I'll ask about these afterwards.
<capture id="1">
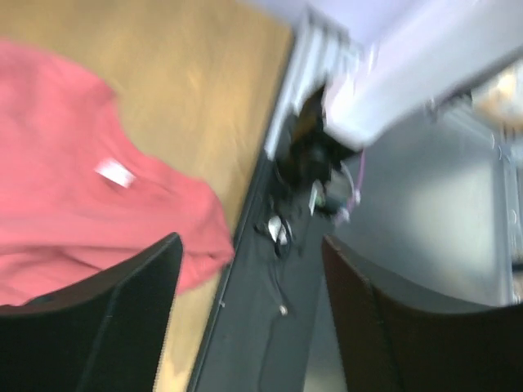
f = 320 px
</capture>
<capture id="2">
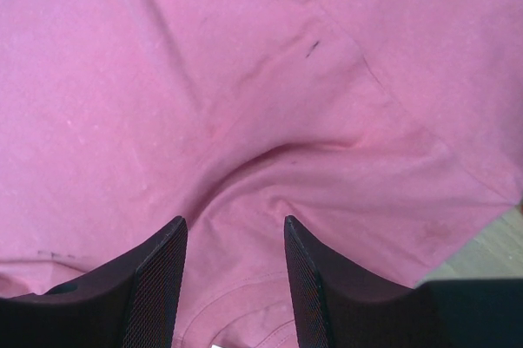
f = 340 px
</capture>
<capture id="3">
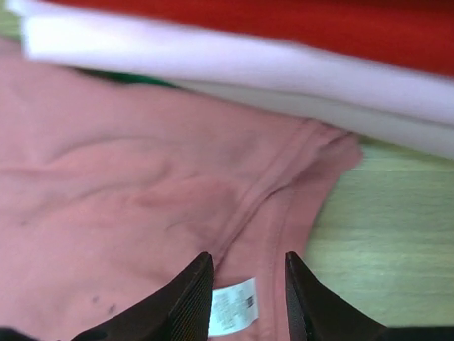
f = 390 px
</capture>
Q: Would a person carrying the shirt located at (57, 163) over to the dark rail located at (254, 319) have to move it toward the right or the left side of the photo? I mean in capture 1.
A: right
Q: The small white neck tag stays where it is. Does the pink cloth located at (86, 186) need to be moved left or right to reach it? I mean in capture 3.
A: right
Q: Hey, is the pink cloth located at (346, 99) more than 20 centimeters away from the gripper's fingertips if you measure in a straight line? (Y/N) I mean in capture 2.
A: N
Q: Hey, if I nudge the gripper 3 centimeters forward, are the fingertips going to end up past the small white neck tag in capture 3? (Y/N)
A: Y
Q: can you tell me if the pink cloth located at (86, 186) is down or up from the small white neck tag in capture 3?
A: up
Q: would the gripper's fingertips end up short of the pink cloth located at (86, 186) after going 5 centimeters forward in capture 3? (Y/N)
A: Y
